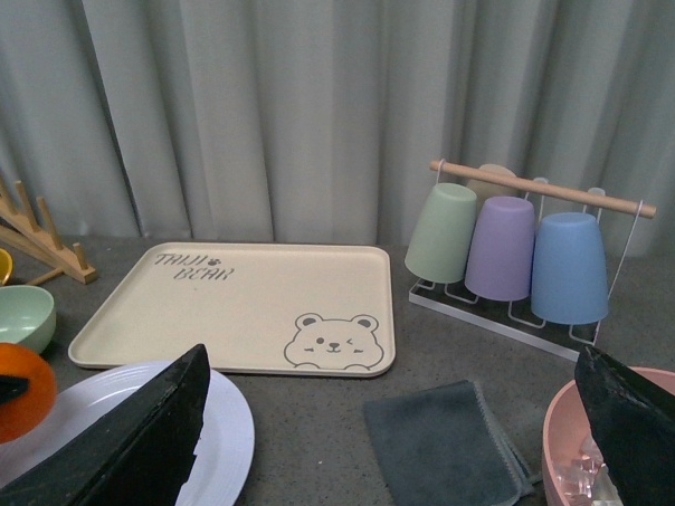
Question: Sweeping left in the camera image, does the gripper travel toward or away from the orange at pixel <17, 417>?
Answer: Toward

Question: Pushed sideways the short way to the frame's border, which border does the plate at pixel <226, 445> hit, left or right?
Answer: Left

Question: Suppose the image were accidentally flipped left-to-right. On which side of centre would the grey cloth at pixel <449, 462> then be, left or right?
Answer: Left

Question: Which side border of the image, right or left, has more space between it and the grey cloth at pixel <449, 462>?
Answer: Left

